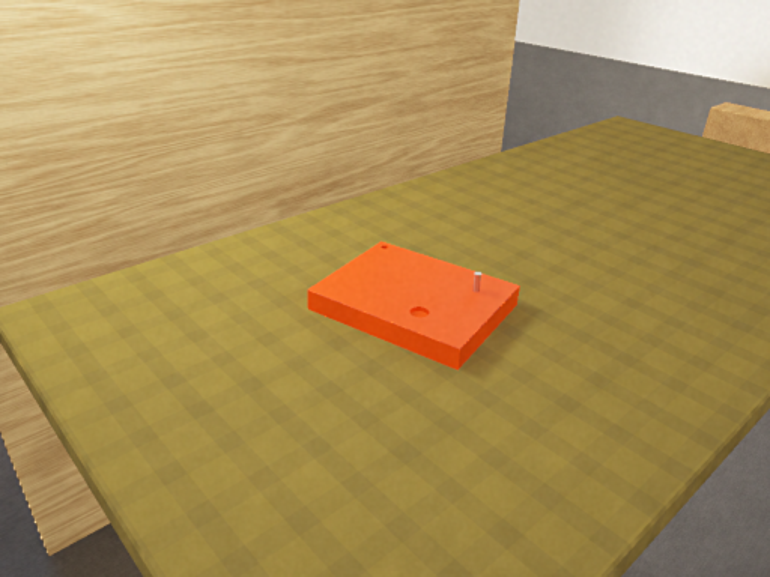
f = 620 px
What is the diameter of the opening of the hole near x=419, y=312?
1.7 cm
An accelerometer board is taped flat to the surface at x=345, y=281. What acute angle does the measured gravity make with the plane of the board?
90°
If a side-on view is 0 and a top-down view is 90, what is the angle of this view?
31°
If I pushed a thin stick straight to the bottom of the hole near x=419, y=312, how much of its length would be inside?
0.5 cm
